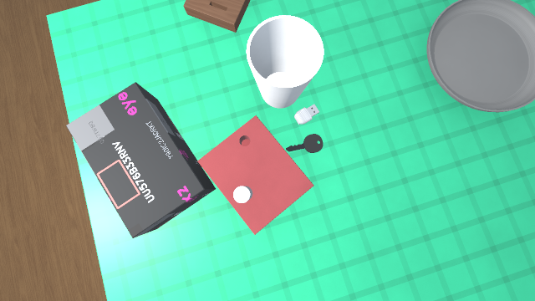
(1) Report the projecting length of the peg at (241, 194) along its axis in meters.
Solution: 0.04
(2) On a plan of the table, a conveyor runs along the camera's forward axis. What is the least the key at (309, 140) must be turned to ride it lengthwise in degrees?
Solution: 78
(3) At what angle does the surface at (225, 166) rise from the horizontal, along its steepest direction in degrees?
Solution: 0
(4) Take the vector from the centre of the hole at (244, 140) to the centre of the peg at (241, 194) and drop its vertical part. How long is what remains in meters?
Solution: 0.06
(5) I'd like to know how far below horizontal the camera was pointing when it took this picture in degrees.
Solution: 82
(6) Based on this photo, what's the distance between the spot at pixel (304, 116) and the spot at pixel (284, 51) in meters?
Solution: 0.08
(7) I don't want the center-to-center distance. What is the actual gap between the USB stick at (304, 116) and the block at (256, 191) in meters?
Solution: 0.04
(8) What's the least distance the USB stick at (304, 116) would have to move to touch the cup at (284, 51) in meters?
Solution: 0.01
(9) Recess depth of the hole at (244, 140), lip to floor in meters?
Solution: 0.02
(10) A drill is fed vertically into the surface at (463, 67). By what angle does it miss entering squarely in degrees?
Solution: 0
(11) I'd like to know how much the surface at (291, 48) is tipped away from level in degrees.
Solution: 83
